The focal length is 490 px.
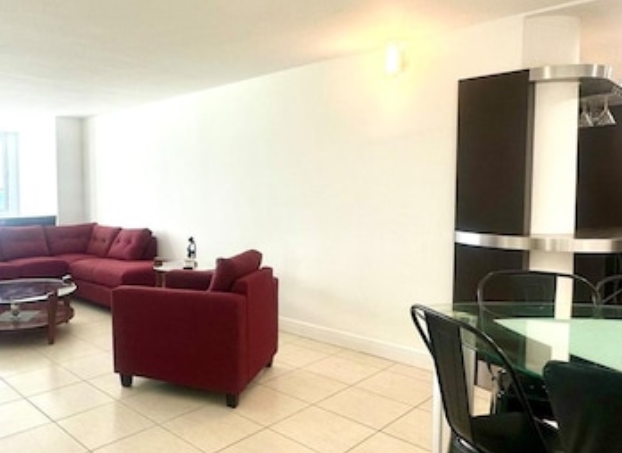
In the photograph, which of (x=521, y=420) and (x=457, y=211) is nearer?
(x=521, y=420)

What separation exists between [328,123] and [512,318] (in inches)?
100

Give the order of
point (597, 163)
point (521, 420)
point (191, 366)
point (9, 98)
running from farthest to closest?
point (9, 98) → point (597, 163) → point (191, 366) → point (521, 420)

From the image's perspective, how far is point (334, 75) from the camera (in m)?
4.36

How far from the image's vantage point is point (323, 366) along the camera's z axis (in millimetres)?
3898

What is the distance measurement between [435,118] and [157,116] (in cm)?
361

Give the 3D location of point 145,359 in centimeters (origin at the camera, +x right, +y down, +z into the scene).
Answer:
(-113, 91, 316)

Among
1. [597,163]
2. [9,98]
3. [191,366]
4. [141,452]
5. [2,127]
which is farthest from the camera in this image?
[2,127]

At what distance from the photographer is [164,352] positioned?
10.3ft

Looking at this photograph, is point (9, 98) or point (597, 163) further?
point (9, 98)

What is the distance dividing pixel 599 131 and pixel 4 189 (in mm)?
9338

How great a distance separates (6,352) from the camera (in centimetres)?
379

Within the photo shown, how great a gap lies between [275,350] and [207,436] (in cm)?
117

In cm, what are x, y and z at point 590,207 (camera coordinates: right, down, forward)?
(224, -13, 455)

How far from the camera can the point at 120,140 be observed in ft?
21.8

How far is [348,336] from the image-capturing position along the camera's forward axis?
4363 millimetres

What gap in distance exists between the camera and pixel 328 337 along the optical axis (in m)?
4.50

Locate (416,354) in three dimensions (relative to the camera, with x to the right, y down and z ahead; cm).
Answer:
(78, 100, 397)

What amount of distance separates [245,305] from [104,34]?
218 centimetres

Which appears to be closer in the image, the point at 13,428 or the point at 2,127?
the point at 13,428

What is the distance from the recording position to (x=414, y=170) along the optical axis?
396 centimetres

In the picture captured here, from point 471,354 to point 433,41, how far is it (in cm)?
259

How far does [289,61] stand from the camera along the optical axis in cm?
437
